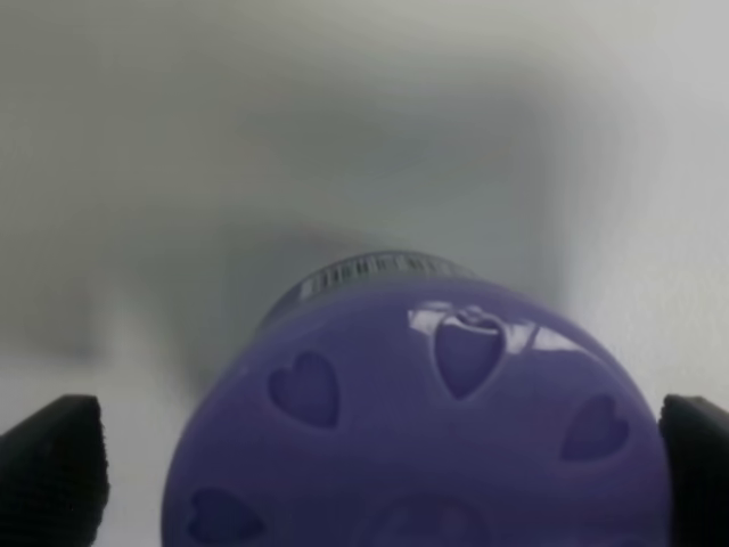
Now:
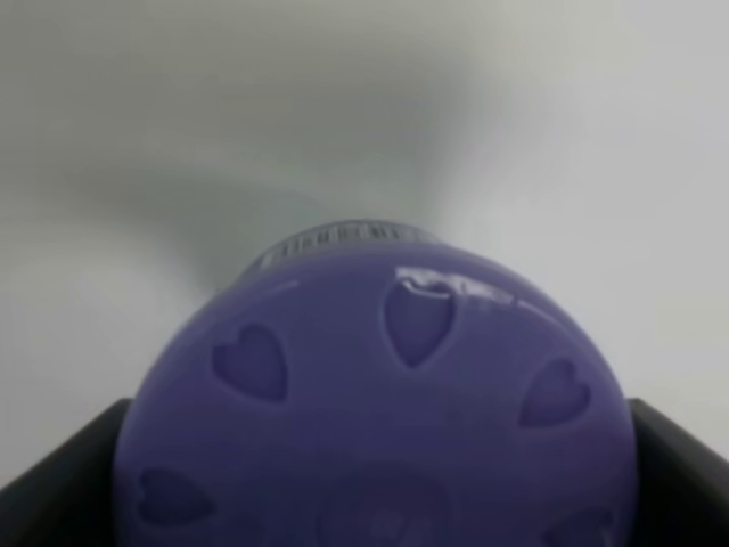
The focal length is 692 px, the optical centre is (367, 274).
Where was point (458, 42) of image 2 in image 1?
[472, 87]
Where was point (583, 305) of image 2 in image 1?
hidden
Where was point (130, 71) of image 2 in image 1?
[53, 125]
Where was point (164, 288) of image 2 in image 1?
[102, 393]
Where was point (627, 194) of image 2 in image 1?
[680, 271]
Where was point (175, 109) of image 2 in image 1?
[113, 172]
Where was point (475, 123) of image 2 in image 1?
[493, 186]
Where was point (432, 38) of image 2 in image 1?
[439, 82]
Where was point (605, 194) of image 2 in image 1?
[653, 271]
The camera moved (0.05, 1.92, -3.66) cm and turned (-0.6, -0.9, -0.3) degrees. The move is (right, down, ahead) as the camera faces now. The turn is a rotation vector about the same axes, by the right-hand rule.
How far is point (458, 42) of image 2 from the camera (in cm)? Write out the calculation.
Same point in image 1: (472, 87)
Lens distortion: small
With the camera's turn undone = (472, 87) rotated by (0.6, 0.9, 0.3) degrees = (484, 79)
Disparity in y = 79 - 42 = 37 px
Pixels from centre = 79 - 274 = -195 px
Depth = (focal length * move down - pixels from centre * move ahead) / disparity = (692 * 1.92 - (-195) * (-3.66)) / 37 = (1328.64 - 713.7) / 37 = 614.94 / 37 = 16.6 cm
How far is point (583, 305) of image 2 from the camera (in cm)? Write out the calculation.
Same point in image 1: hidden, so can't triangulate
Depth by eye ≈ 19.2 cm
